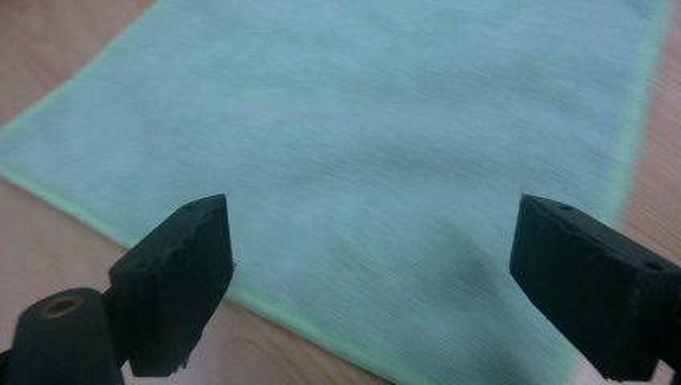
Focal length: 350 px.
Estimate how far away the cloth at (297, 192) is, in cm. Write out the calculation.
Physical span ≈ 25.2 cm
Opposite edges: (32, 192), (623, 192)
Span in pixels = 623 − 32 = 591 px
Distance = focal length × physical span / span in pixels = 350 × 25.2 / 591 = 14.9 cm
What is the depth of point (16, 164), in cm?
16.8
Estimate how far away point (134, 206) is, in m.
0.155
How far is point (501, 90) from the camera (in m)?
0.158
